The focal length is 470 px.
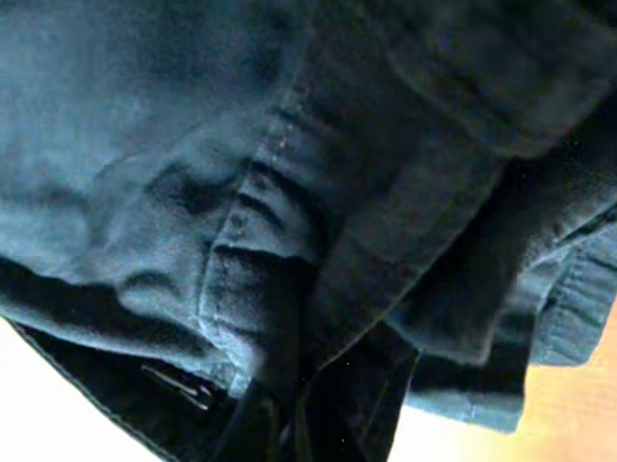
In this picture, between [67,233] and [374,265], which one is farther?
[67,233]

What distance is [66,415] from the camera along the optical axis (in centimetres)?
23.7

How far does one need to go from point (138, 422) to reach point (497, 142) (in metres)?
0.137

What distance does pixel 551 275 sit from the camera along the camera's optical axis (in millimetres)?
136

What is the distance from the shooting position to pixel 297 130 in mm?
122

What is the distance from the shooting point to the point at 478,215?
0.404 ft

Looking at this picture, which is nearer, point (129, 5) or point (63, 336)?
point (129, 5)

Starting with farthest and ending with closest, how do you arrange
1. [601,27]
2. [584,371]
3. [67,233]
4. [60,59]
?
1. [584,371]
2. [67,233]
3. [60,59]
4. [601,27]

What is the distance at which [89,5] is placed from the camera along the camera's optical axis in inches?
4.57

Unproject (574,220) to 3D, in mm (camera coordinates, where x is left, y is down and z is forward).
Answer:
(-66, -2, 118)

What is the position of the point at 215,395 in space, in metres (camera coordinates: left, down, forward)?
(0.031, 0.054, 0.151)

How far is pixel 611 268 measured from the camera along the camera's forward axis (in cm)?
13.5

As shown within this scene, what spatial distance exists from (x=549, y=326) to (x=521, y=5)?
93mm

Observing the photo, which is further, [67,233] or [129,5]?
[67,233]

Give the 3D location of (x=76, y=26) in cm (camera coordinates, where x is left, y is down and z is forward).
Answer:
(6.1, -5.4, 11.9)

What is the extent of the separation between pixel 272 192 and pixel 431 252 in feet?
0.145

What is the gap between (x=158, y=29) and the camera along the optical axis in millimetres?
116

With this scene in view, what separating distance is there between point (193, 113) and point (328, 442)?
9.2 cm

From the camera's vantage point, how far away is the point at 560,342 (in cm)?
14.8

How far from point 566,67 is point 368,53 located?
4.4cm

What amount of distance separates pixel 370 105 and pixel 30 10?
93 mm

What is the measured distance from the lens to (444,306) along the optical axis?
123 mm

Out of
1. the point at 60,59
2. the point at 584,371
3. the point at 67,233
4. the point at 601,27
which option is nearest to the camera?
the point at 601,27
